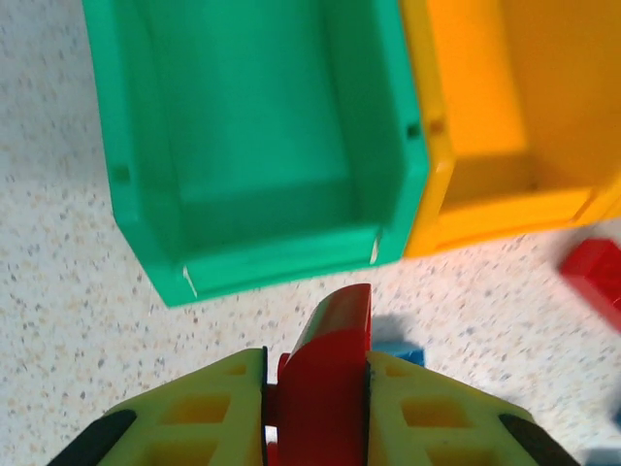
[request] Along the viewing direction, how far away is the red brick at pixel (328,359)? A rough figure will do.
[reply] Its depth is about 3in.
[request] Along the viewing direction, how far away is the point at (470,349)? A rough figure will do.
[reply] Its depth is about 9in.
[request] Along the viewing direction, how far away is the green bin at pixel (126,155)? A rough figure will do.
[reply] Its depth is about 5in.
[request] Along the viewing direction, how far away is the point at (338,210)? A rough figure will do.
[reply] Its depth is about 9in.
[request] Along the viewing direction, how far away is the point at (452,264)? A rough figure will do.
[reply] Its depth is about 9in.
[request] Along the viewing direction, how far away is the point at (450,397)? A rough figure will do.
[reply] Its depth is about 3in.
